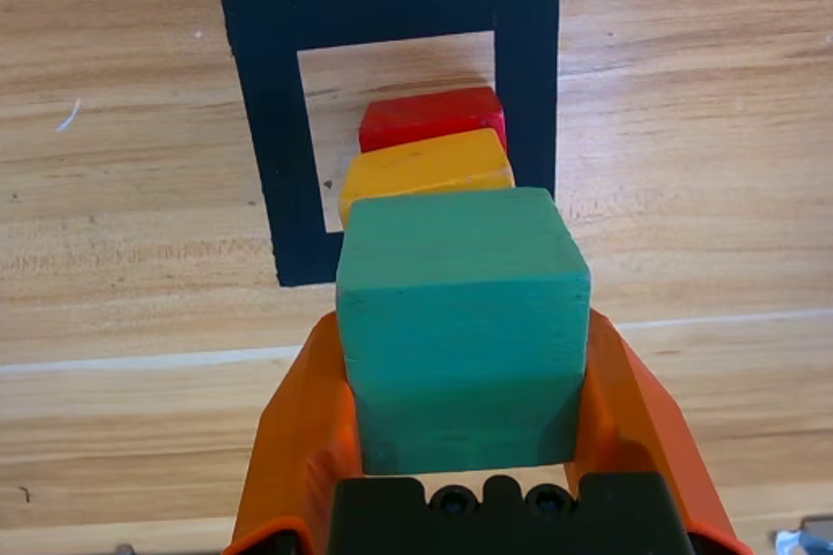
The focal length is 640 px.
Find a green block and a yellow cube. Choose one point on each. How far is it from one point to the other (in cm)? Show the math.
Green block: at (465, 284), depth: about 9.8 cm
Yellow cube: at (465, 159), depth: about 15.2 cm
Gap across the image: about 3.1 cm
Depth gap = 15.2 - 9.8 = 5.4 cm
Straight-line distance = sqrt(gap across the image^2 + depth gap^2) = sqrt(3.1^2 + 5.4^2) = 6.2 cm
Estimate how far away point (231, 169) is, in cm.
22.0
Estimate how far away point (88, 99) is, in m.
0.209
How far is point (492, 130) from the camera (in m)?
0.167
